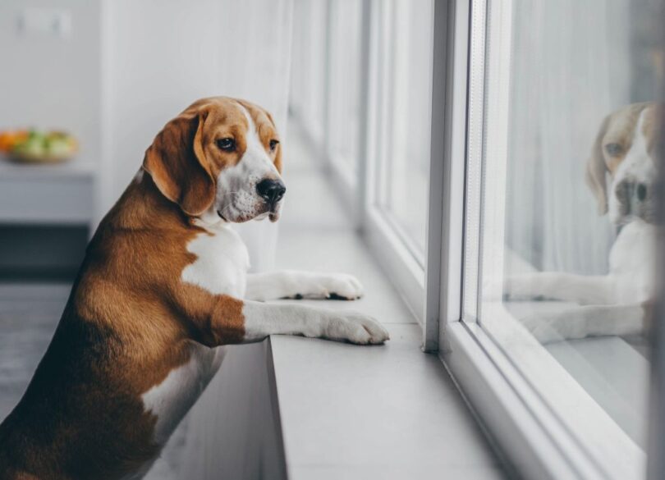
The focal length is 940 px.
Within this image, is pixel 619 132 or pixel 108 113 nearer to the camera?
pixel 619 132

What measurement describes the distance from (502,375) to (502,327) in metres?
0.11

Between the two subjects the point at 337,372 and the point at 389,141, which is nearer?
the point at 337,372

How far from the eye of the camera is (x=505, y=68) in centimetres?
140

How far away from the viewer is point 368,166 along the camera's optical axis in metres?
2.69

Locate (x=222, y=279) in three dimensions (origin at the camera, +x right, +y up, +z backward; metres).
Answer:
(-0.18, -0.07, -1.58)

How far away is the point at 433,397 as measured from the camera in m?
1.41

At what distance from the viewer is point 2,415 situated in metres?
2.33

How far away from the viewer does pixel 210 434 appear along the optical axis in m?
1.94

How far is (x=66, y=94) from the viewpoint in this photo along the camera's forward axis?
3.85 m

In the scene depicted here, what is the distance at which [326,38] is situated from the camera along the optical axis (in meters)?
4.57

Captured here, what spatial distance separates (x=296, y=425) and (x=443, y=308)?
1.29 ft

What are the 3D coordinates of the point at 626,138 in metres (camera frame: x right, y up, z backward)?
(0.30, 0.10, -0.96)

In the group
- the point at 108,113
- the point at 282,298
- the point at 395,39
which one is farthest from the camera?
the point at 108,113

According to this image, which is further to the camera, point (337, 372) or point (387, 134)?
point (387, 134)

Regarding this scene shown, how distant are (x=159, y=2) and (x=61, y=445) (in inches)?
88.5

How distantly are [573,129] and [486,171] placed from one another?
0.36 m

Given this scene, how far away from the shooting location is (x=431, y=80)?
154 centimetres

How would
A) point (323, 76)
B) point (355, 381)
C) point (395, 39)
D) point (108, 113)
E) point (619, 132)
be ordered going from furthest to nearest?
point (323, 76)
point (108, 113)
point (395, 39)
point (355, 381)
point (619, 132)

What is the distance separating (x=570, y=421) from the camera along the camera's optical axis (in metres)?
1.13

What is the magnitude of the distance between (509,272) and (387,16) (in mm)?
1416

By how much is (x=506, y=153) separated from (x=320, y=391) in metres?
0.46

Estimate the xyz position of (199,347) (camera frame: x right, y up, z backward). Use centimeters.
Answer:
(-23, -18, -162)
